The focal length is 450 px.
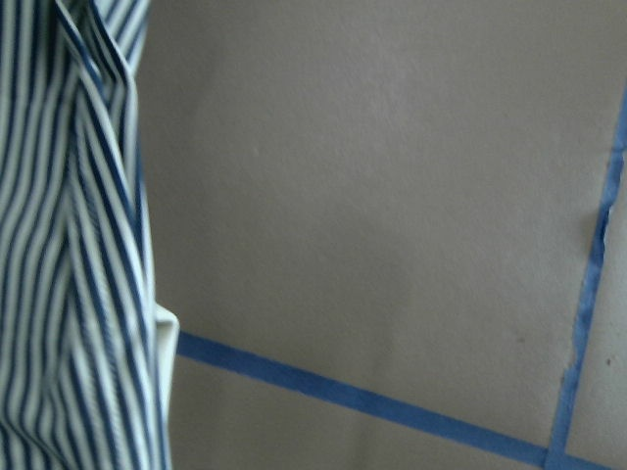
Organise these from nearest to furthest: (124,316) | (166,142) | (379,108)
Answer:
(124,316) < (166,142) < (379,108)

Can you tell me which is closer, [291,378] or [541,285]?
[291,378]

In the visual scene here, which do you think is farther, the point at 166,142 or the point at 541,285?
the point at 541,285

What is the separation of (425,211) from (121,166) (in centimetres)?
14.7

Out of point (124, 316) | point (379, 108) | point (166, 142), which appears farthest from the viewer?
point (379, 108)

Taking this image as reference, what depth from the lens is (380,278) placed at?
226mm

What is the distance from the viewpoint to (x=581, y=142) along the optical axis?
0.871 feet

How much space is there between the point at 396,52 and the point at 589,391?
8.36 inches

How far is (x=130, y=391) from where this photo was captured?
0.585 feet

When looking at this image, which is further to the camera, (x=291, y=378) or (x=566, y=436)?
(x=566, y=436)

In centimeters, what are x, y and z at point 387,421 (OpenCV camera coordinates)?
(3.5, 9.1, 22.0)

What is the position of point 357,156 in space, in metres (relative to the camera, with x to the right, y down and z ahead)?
(0.021, -0.039, 0.230)

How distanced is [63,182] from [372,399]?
0.558ft

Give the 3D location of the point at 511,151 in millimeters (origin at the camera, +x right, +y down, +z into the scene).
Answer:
(110, -46, 253)

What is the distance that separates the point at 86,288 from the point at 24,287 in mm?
26

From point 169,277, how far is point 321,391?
0.088 metres

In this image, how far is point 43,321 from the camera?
0.180m

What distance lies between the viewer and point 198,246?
206mm

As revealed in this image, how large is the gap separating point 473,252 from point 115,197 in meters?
0.177

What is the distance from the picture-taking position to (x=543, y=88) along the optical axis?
264 millimetres

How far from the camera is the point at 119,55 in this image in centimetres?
19.9

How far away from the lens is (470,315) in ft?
0.770

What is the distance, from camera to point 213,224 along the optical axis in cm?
20.9
